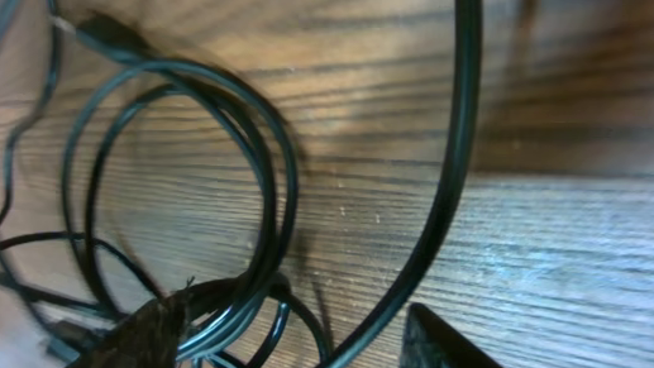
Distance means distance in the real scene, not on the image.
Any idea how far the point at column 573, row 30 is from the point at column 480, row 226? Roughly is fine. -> about 6 cm
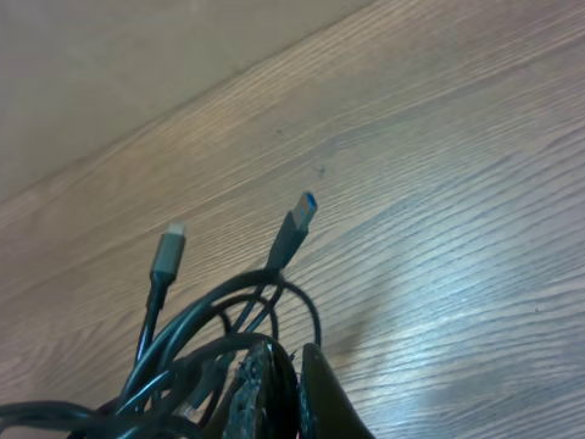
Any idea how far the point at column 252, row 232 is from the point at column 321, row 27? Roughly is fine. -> about 28 cm
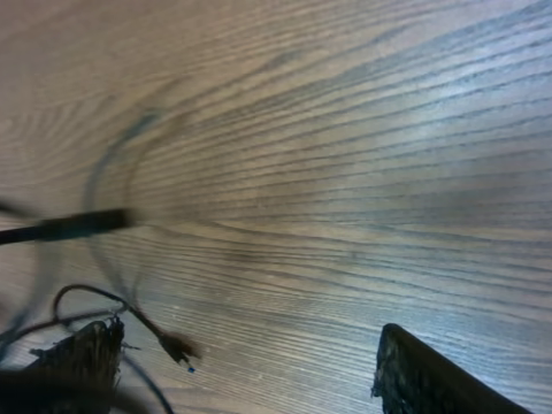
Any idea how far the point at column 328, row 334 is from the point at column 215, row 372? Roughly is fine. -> about 12 cm
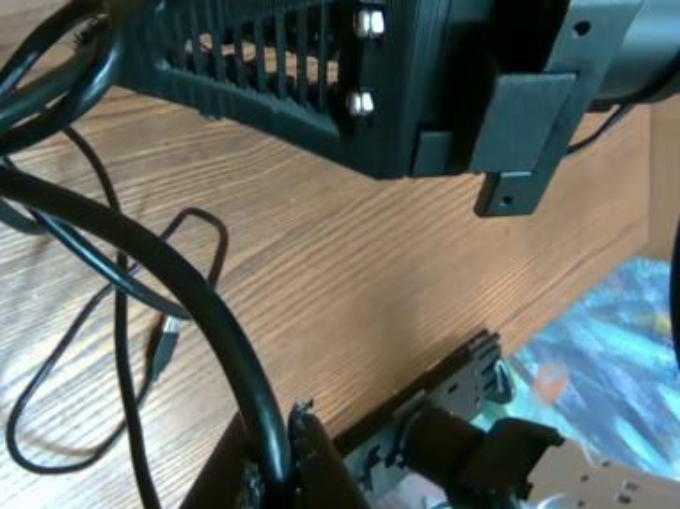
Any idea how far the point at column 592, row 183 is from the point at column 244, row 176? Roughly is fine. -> about 52 cm
